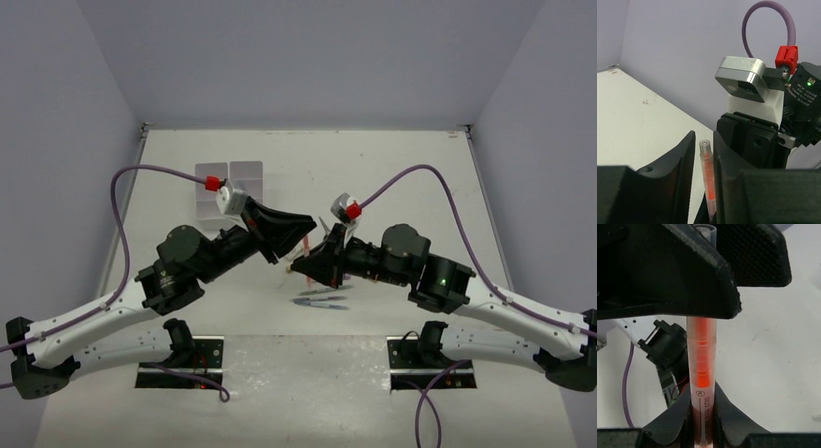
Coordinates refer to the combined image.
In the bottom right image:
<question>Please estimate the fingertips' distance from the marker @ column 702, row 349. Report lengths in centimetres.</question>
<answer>About 7.0 cm</answer>
